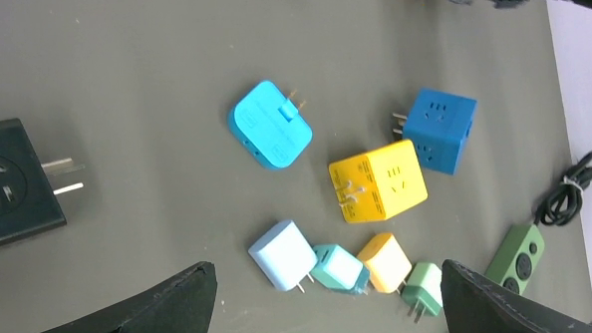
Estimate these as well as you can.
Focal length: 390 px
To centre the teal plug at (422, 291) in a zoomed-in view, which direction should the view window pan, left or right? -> Right
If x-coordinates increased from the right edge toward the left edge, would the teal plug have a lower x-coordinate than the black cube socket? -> Yes
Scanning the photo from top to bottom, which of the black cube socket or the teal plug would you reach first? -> The black cube socket
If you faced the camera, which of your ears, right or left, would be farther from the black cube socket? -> Left
